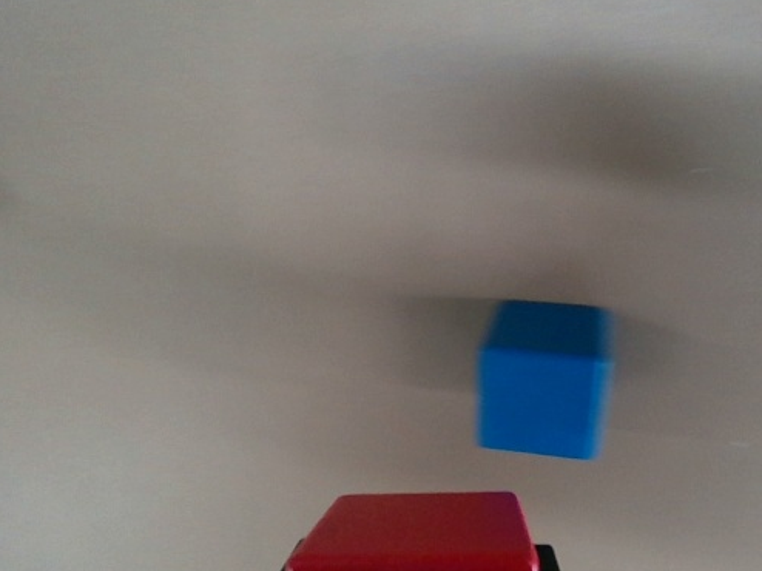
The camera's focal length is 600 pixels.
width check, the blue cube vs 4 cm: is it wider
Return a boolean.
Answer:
True
